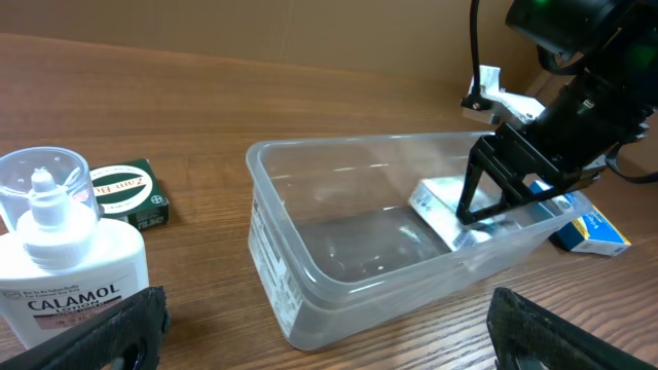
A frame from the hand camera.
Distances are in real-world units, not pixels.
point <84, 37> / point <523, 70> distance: 99.7cm
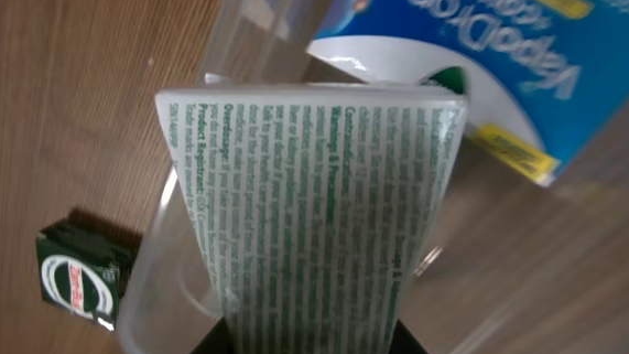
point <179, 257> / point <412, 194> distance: 22.2cm
